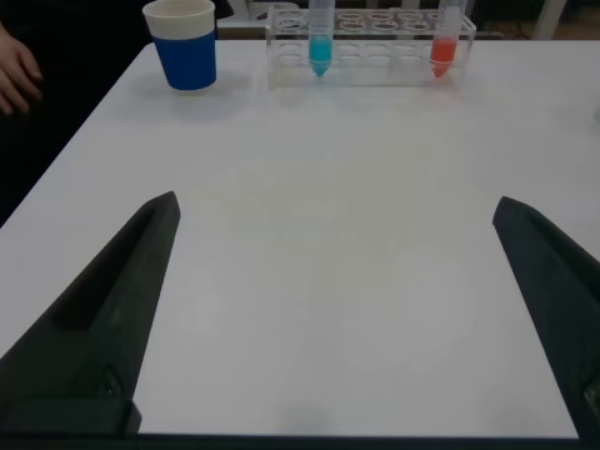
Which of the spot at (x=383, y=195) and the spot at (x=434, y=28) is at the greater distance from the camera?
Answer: I think the spot at (x=434, y=28).
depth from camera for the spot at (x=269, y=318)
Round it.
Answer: I'd estimate 0.26 meters.
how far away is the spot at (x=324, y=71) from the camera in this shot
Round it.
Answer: 0.49 meters.
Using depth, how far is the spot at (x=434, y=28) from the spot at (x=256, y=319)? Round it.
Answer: Close to 0.41 meters.
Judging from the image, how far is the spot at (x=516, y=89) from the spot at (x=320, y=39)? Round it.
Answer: It comes to 0.25 meters.
